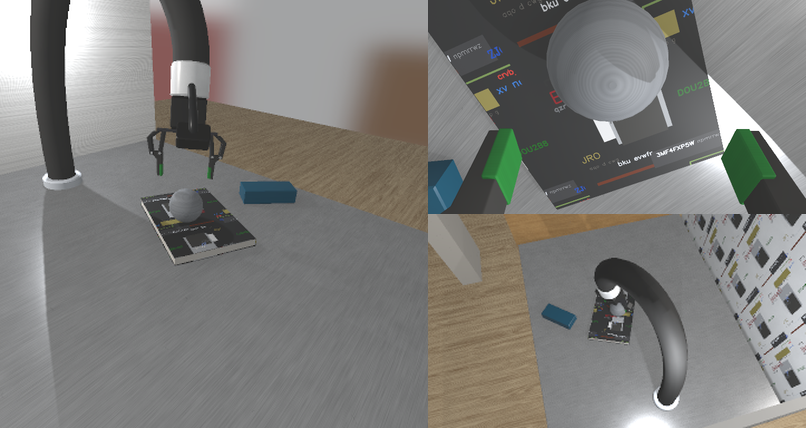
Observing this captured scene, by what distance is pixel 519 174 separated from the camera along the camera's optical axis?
0.791ft

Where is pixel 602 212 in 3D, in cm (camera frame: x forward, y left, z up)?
(27.7, 1.6, -11.4)

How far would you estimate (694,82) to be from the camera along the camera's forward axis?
0.643 ft

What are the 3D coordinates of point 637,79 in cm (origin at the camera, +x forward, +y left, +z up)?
(11.9, -0.9, 1.2)

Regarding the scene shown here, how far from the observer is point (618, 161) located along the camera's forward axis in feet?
0.73

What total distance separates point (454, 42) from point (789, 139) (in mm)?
290

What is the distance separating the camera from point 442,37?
161 millimetres

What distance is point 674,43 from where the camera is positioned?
0.593 ft

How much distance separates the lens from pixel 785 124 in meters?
0.25

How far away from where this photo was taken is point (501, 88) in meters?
0.18

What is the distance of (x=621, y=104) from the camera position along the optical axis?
125mm

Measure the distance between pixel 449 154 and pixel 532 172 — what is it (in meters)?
0.08

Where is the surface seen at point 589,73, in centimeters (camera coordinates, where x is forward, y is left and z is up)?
(11.5, 1.2, 1.5)

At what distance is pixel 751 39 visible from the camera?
20.4 cm
